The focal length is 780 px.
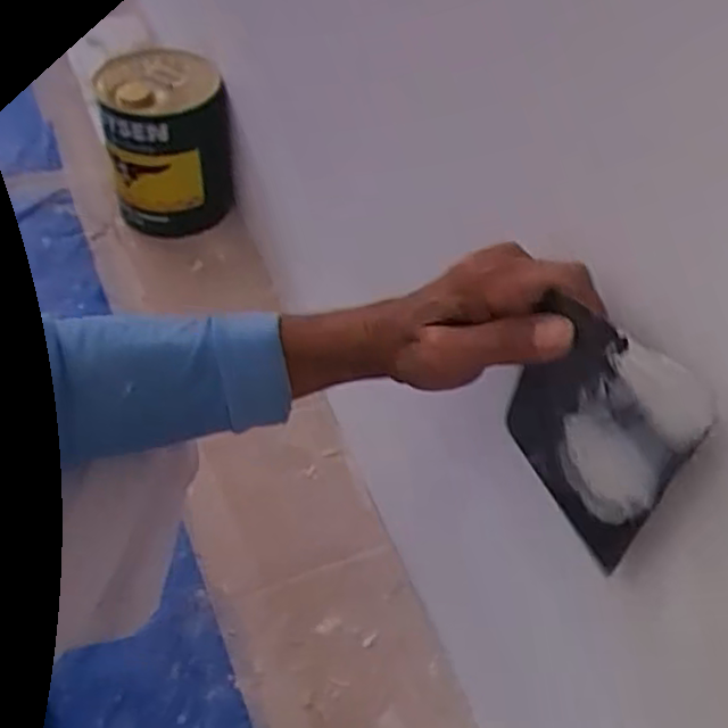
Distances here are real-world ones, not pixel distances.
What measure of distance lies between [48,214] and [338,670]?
811mm

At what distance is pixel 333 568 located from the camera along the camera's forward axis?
33.51 inches

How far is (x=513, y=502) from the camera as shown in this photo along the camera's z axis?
840 millimetres

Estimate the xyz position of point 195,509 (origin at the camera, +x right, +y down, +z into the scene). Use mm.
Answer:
(-193, 166, 887)

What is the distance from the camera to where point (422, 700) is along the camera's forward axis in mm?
775

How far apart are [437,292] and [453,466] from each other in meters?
0.513

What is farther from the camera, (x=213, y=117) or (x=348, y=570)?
(x=213, y=117)

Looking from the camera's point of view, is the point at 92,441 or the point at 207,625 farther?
the point at 207,625

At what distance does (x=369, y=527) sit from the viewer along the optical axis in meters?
0.892

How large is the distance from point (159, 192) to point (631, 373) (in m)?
0.915

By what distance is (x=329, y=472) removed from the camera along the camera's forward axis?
937 mm

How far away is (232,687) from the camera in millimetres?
757

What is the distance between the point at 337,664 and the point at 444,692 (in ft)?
0.365

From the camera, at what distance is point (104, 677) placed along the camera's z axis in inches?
30.04

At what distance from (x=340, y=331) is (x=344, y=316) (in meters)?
0.010

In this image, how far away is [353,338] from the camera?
0.441m

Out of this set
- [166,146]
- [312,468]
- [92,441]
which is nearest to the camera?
[92,441]

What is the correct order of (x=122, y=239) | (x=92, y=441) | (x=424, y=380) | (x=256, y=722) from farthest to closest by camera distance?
(x=122, y=239) > (x=256, y=722) > (x=92, y=441) > (x=424, y=380)

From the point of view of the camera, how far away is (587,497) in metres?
0.411

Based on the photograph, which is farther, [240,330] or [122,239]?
[122,239]

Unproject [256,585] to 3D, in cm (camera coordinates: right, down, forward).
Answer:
(-11.5, 23.6, 82.6)

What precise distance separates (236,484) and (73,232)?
49.8 centimetres

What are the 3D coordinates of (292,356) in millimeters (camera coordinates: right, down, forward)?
(-42, -4, 460)
